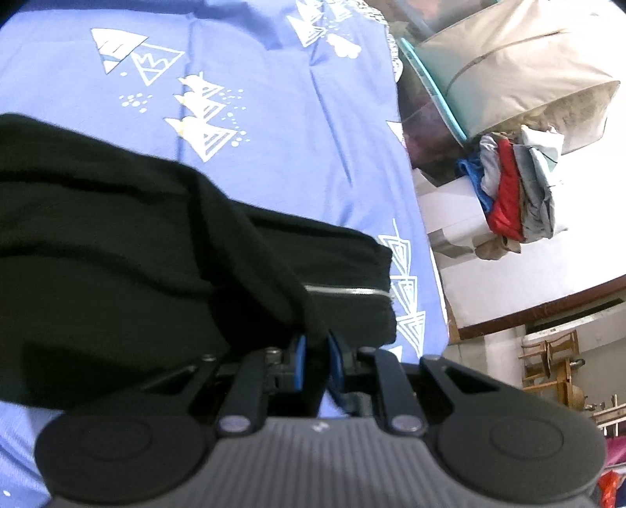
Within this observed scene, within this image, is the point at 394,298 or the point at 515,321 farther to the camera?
the point at 515,321

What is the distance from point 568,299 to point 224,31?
1659 mm

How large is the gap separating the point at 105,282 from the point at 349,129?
43.7 centimetres

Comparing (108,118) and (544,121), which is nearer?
(108,118)

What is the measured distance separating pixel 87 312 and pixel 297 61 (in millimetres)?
509

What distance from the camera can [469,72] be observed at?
48.5 cm

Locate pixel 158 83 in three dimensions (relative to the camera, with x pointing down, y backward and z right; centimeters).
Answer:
(-20.4, -23.7, -17.9)

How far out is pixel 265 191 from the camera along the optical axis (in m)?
0.29

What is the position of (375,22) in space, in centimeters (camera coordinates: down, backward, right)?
(-59.9, -51.5, 13.4)

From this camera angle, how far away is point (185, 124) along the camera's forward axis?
9.69 inches

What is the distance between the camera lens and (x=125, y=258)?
138mm

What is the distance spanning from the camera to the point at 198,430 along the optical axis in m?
0.05

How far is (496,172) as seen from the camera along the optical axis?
0.48 meters

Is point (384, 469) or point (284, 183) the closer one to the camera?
point (384, 469)

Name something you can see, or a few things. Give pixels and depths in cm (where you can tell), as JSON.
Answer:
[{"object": "zipped pocket", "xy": [344, 292]}, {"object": "beige bag", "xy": [509, 66], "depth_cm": 41.3}, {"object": "blue patterned bedsheet", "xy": [255, 128], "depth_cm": 31.2}]

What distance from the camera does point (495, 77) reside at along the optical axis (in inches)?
17.47

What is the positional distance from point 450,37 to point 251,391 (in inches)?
32.09

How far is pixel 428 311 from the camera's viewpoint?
0.46 metres
